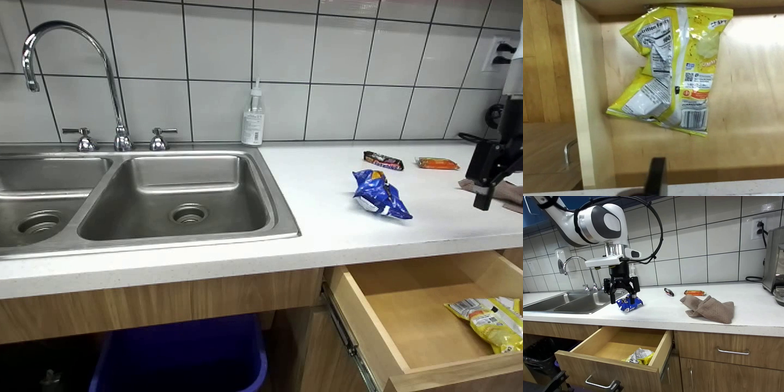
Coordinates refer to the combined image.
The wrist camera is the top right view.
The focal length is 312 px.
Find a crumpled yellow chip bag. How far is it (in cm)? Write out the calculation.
Pixel: (681, 72)
Edges: (654, 124), (680, 6)
Apparent size = sqrt((680 - 654)^2 + (124 - 6)^2) = 121 px
True size: about 13.8 cm
Distance from the camera = focal length * true size / apparent size = 312 * 13.8 / 121 = 35.6 cm
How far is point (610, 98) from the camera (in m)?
0.396
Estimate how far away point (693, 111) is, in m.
0.374
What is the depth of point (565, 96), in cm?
109.7
